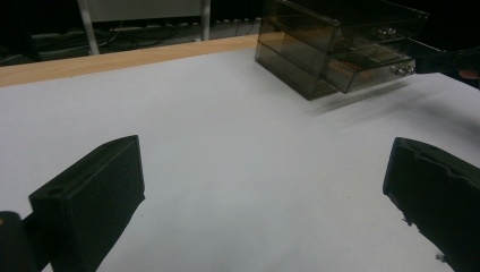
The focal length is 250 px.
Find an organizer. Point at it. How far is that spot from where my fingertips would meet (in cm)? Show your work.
Where the fingertips would meet: pixel (261, 152), depth: about 11.4 cm
Organizer: pixel (337, 45), depth: about 30.2 cm
Forward = object depth - fingertip depth = 30.2 - 11.4 = 18.8 cm
Right of the fingertips: about 11.1 cm
Down from the fingertips: about -11.9 cm
Straight-line distance = sqrt(forward^2 + right^2 + down^2) = sqrt(18.8^2 + 11.1^2 + (-11.9)^2) = 24.9 cm
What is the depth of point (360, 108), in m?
0.347
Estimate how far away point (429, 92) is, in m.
0.414
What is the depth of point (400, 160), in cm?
8.0
